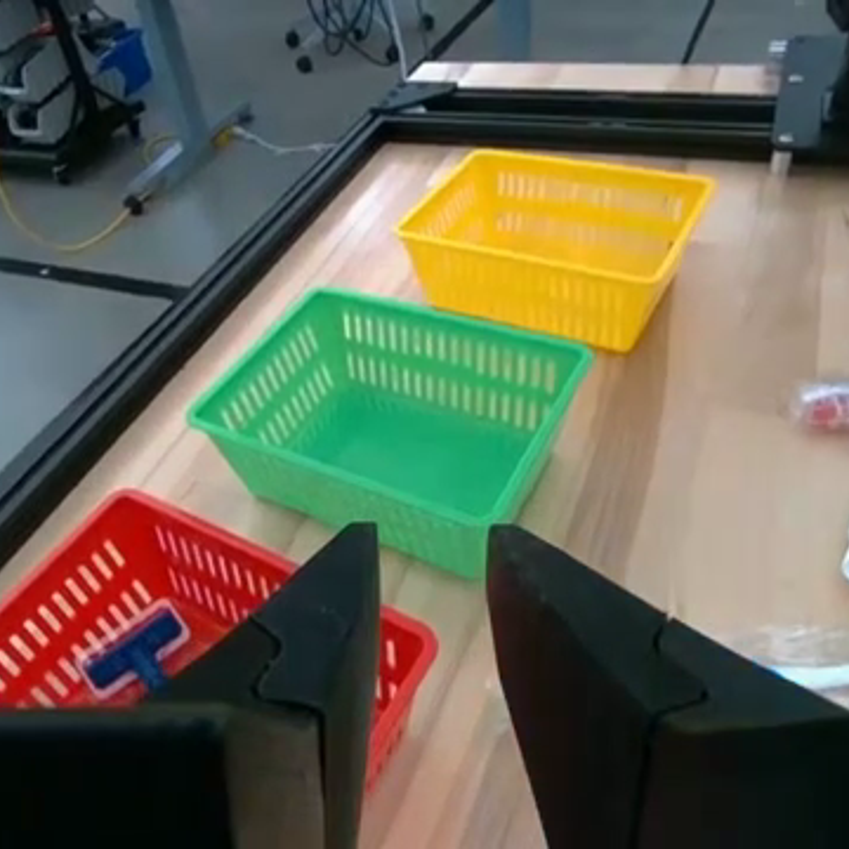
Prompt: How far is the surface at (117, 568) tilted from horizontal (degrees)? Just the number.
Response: 72

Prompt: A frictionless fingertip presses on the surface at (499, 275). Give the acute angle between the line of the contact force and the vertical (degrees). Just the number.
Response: 81

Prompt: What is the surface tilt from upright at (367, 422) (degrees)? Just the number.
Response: 88

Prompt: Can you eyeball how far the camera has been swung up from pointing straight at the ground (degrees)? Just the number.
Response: 46

